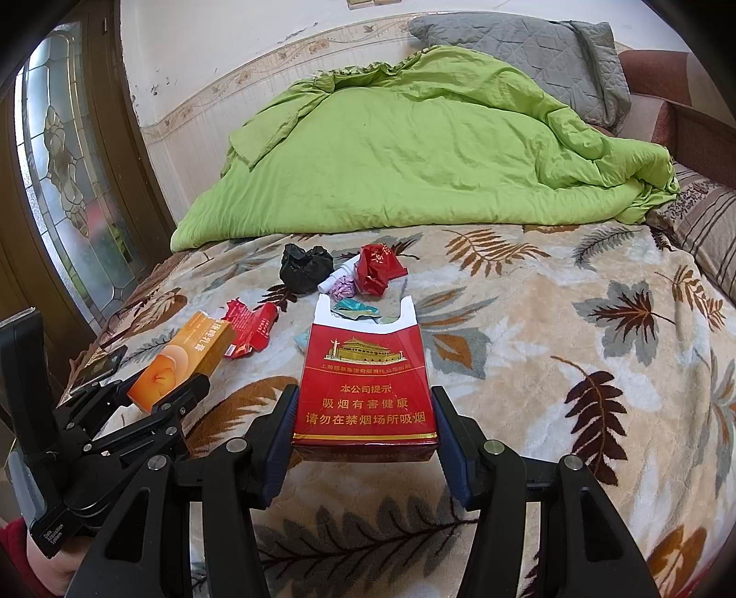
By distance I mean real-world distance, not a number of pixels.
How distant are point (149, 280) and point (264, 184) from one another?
15.58 inches

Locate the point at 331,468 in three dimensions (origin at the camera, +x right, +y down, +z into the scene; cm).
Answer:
(-2.1, 10.2, 17.2)

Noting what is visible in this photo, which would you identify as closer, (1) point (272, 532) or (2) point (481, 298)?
(1) point (272, 532)

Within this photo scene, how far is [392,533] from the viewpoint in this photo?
0.129 m

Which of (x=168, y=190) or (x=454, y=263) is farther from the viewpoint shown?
(x=168, y=190)

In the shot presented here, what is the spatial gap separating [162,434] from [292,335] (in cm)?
20.0

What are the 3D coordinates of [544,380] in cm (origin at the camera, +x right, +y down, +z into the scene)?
(14.3, 4.9, 18.5)

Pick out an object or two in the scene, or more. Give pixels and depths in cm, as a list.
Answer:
- red cigarette pack (366, 391): 10.4 cm

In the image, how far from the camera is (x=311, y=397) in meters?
0.102

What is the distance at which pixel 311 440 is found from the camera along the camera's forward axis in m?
0.089

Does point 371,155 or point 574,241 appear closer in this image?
point 574,241

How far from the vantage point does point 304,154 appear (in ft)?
1.723

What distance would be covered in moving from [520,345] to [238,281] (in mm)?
374

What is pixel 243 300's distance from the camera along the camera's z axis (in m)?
0.368

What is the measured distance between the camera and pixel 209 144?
2.707 feet

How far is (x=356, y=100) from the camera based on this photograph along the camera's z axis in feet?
1.751

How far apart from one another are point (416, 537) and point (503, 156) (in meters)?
0.621

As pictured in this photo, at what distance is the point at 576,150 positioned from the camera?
0.376 meters
